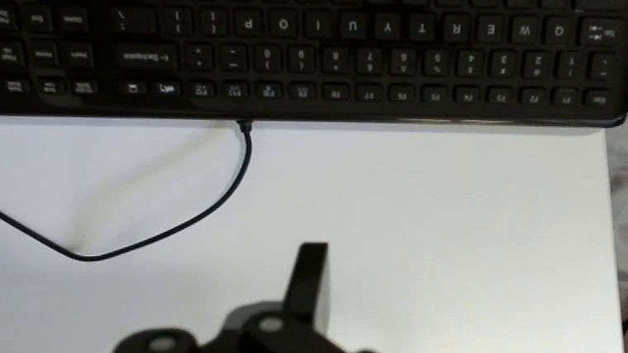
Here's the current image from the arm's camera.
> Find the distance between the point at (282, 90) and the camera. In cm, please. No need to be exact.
35 centimeters
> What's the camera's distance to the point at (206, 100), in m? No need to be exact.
0.36 meters
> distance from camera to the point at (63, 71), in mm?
359 millimeters
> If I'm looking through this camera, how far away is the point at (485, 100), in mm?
346 millimeters
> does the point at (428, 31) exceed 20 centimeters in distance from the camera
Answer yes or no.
yes
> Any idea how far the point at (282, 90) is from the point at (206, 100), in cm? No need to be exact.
4 centimeters
